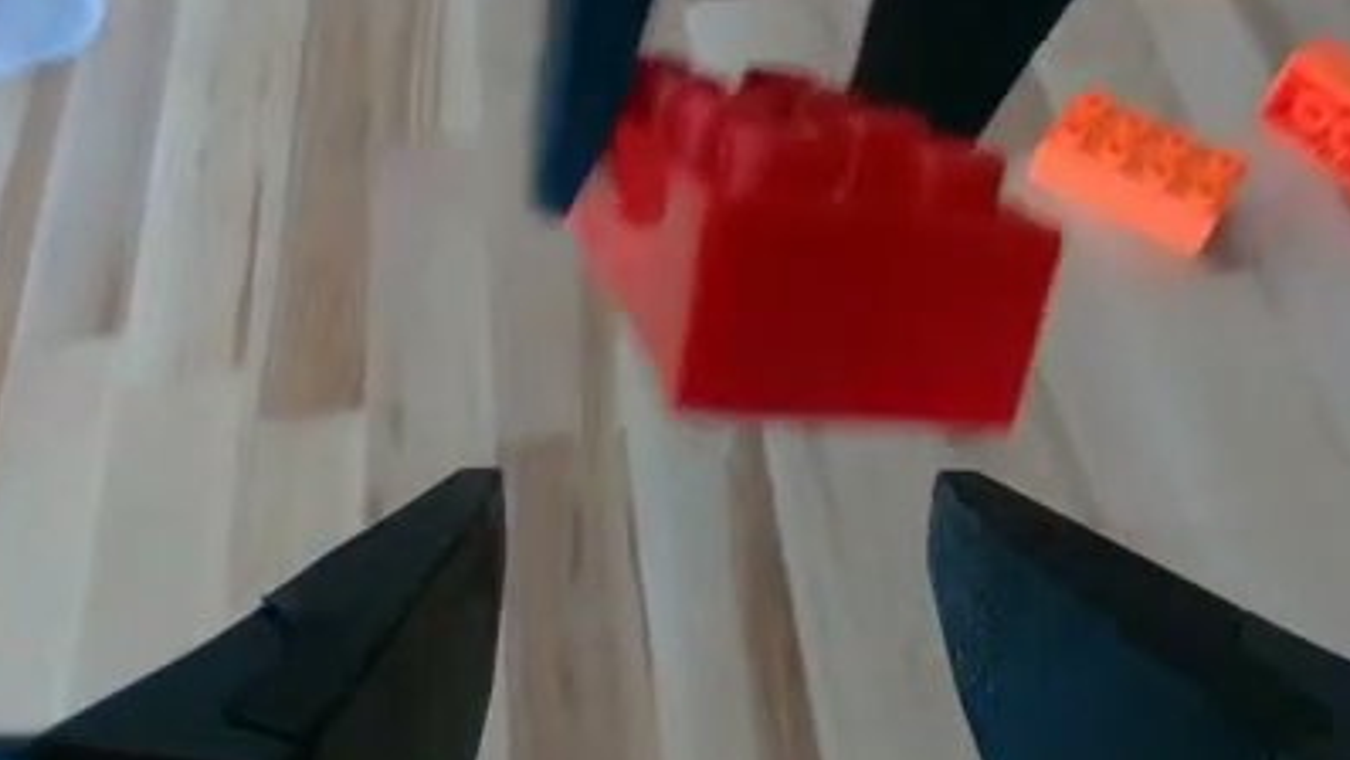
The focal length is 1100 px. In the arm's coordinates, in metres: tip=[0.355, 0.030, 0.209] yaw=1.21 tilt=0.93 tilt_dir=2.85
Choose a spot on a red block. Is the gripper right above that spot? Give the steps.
Red block: at (819, 269)
Going straight down, the gripper lands at: (736, 527)
Error right in the picture ≈ 0.007 m
Error up in the picture ≈ 0.011 m
Picture right, in the arm's axes = (cos(yaw), sin(yaw)) = (cos(1.21), sin(1.21)) = (0.353, 0.936)
Picture up, in the arm's axes = (-sin(yaw), cos(yaw)) = (-0.936, 0.353)
Move = error right × picture right + error up × picture up = 0.007 × (0.353, 0.936) + 0.011 × (-0.936, 0.353) = (-0.008, 0.010) m
New position = tip + move = (0.355, 0.030) + (-0.008, 0.010) = (0.347, 0.040) m
Distance to move = √((-0.008)² + 0.010²) = 0.013 m
Lined up (within 0.02 m)? 0.013 < 0.02, so yes
